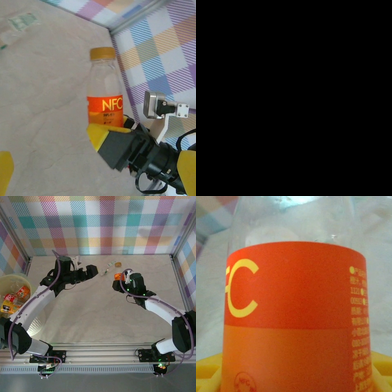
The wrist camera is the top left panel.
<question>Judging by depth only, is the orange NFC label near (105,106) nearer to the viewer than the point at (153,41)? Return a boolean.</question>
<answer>True</answer>
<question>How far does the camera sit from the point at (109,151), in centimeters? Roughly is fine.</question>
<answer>23 centimeters.</answer>
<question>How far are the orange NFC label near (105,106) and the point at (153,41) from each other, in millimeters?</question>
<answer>591 millimeters.</answer>
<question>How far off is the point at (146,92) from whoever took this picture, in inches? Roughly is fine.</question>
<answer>10 inches.</answer>
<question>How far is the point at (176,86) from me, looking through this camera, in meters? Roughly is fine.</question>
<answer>0.68 meters.</answer>
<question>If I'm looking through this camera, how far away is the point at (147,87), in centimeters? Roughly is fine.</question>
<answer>75 centimeters.</answer>
